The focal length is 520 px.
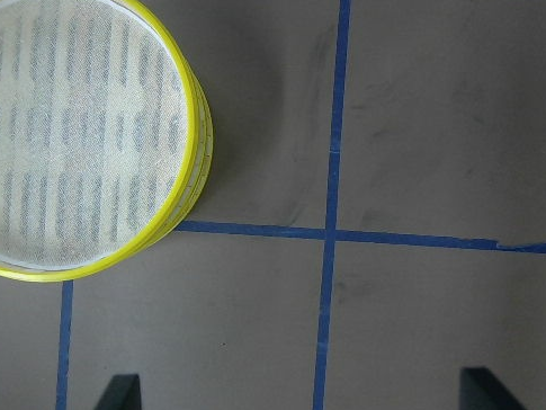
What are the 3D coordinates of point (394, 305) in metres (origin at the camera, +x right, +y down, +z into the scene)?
(0.113, 0.094, 0.491)

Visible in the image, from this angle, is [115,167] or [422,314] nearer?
[115,167]

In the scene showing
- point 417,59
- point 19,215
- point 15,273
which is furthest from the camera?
point 417,59

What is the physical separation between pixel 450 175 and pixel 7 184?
1.244 feet

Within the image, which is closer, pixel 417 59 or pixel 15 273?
pixel 15 273

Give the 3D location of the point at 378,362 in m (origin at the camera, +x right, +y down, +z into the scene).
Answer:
(0.099, 0.147, 0.495)

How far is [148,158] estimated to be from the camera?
1.298ft

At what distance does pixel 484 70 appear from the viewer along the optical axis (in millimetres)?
478

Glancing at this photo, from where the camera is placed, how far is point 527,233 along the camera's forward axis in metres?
0.487

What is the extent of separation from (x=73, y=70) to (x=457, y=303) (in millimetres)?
391

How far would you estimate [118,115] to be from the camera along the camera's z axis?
39.5cm

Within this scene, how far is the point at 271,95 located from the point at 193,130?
143 millimetres

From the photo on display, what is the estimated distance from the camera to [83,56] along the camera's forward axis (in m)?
0.392

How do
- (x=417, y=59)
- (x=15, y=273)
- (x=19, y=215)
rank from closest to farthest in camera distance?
(x=15, y=273) < (x=19, y=215) < (x=417, y=59)

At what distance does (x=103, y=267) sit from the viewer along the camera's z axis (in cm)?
36.7

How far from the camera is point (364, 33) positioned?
18.77 inches

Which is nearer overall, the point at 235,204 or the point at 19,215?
the point at 19,215

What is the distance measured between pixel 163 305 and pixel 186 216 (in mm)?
87

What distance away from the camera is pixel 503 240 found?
48.7cm

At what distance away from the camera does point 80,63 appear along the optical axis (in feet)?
1.286

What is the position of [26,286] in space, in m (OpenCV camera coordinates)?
(-0.235, 0.078, 0.492)

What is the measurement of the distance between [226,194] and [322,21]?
18.3 cm

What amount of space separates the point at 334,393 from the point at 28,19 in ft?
1.363
